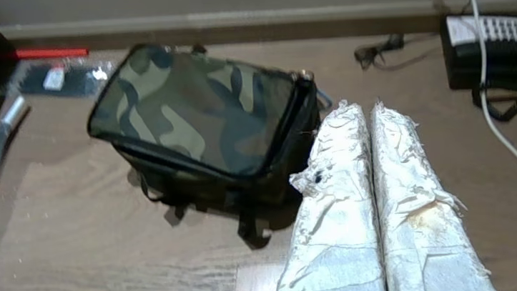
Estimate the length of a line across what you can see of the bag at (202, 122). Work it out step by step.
Actual size ~ 27.0 cm
Edge pixels: (181, 207), (219, 59)
Apparent size = sqrt((219 - 181)**2 + (207 - 59)**2) = 153 px
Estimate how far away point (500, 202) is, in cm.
77.3
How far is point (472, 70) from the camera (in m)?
0.865
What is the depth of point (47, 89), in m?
0.972
